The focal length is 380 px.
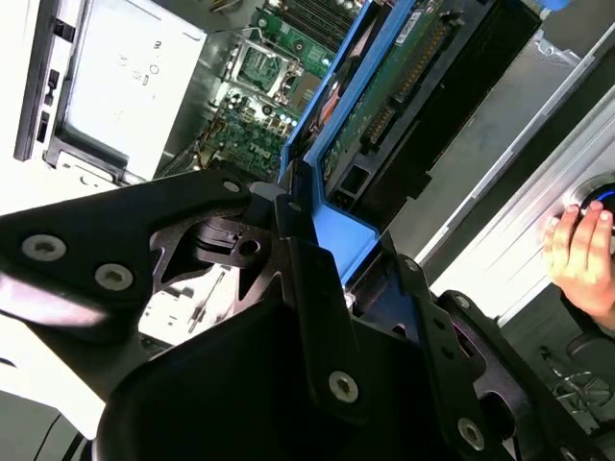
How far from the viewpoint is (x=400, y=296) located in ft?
0.370

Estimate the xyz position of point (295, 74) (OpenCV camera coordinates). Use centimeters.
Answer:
(-1.1, -16.4, 40.3)

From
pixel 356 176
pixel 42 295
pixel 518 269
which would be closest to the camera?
pixel 42 295

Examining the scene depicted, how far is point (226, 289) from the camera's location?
1.840 ft

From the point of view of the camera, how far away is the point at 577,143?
0.449m

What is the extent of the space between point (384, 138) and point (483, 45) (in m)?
0.038

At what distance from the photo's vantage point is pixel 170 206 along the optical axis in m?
0.090

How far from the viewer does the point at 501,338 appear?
0.111m

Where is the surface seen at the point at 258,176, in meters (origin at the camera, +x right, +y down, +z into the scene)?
(-0.058, -0.064, 0.462)

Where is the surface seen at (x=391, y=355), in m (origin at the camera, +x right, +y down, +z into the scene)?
(0.020, 0.029, 0.087)

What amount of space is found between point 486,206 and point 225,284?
378mm

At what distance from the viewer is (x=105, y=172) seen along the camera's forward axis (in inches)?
11.94

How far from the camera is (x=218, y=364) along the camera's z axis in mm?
67

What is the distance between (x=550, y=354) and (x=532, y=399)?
193.2 centimetres

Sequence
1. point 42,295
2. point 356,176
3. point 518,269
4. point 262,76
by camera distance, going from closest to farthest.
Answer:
point 42,295, point 356,176, point 262,76, point 518,269

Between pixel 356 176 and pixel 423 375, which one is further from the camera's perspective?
pixel 356 176

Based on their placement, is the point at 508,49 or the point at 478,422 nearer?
the point at 478,422

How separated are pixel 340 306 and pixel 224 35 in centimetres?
30.1

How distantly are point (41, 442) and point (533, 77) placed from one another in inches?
56.62

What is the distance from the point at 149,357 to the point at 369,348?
0.046 m

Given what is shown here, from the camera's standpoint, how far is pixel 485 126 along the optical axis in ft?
1.232

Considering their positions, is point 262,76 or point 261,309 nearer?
point 261,309

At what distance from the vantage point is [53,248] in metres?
0.067
